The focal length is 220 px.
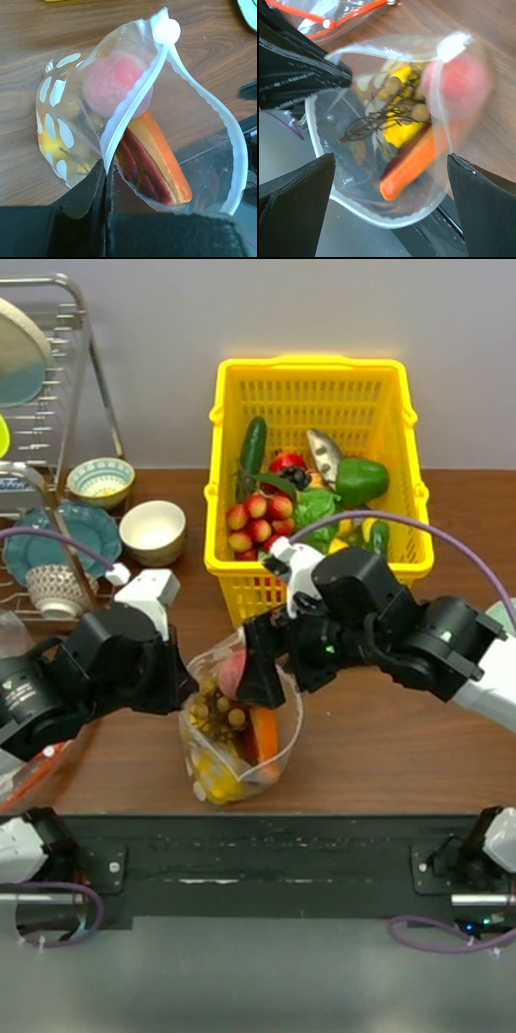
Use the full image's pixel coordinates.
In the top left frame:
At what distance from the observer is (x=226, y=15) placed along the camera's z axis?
499 millimetres

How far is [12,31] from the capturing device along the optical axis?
0.319 meters

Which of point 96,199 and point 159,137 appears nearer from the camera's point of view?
point 96,199

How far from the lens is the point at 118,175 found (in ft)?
0.383

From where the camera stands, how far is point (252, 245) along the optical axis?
54.7 cm

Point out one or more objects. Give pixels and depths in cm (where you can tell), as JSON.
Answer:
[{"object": "zip-top bag", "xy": [54, 133]}, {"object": "pink peach", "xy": [116, 82]}, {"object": "zipper", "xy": [131, 96]}, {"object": "orange papaya slice", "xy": [161, 167], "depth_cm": 24.3}]

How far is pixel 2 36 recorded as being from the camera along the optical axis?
1.027 ft

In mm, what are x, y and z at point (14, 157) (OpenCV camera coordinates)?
(-174, 44, 326)

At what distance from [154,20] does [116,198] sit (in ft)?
0.382

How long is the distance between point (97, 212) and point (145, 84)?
0.077 metres

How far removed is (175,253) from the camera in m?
0.032

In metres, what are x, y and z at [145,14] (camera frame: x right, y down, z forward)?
(0.033, -0.216, 0.412)

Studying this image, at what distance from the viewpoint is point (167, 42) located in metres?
0.138

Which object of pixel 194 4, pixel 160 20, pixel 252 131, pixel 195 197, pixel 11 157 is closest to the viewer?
pixel 160 20

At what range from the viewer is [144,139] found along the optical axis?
0.834 feet

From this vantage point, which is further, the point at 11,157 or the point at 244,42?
the point at 244,42

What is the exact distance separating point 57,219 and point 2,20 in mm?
371

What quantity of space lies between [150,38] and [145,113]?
0.404ft
